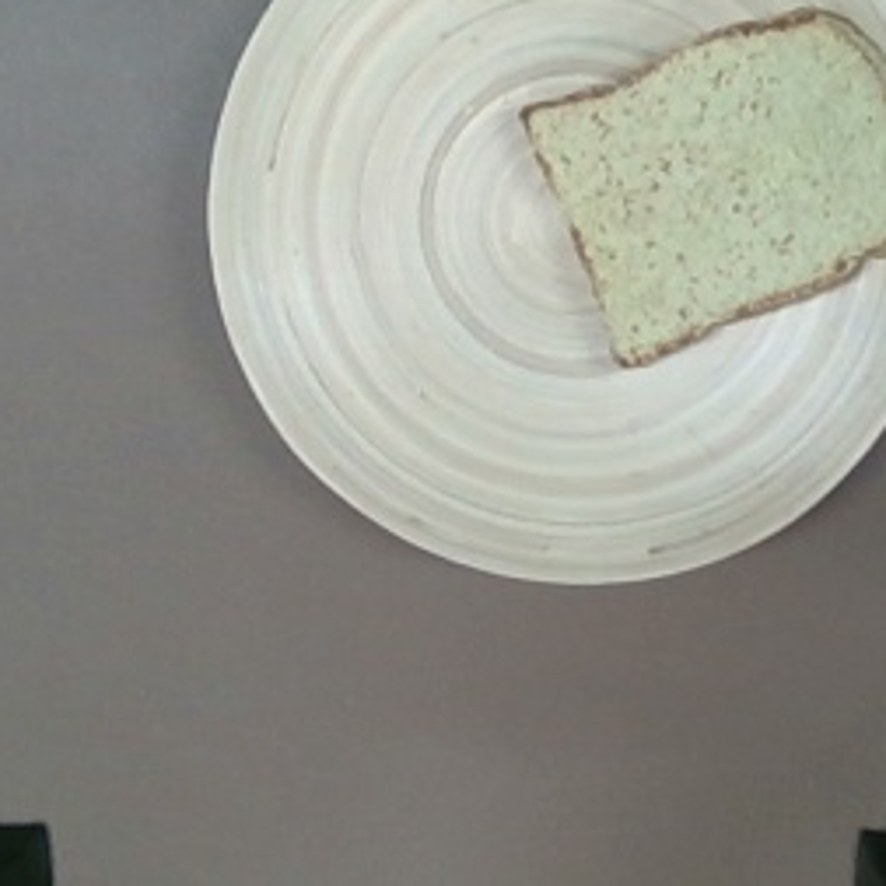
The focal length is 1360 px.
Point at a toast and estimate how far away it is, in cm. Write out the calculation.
Position in the image: (737, 180)
Endpoints: (686, 46), (792, 302)
Span in the image = √((792 − 686)² + (302 − 46)²) = 277 px
True span ≈ 11.0 cm
Depth = focal length × true span / span in the image = 1360 × 11.0 / 277 = 54.0 cm
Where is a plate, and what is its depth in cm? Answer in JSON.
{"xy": [393, 243], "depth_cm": 58.2}
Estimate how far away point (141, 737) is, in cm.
64.5
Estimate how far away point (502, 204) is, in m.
0.58
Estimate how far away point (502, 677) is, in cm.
63.1
